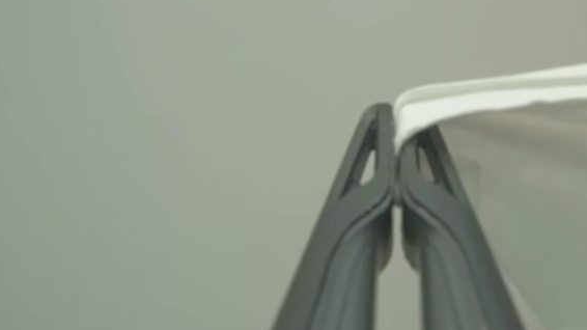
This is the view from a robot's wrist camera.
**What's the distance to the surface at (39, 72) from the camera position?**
Its depth is about 416 millimeters.

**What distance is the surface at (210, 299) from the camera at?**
That's 463 millimeters.

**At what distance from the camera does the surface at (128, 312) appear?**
Approximately 473 millimeters.

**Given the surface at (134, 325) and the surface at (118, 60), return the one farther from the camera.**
The surface at (134, 325) is the more distant one.

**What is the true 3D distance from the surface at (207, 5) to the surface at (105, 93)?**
approx 106 millimeters

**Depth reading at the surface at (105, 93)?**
416 millimeters, roughly.

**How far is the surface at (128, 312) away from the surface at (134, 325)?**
Around 12 millimeters, point to point.

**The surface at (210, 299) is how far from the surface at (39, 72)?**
~228 millimeters

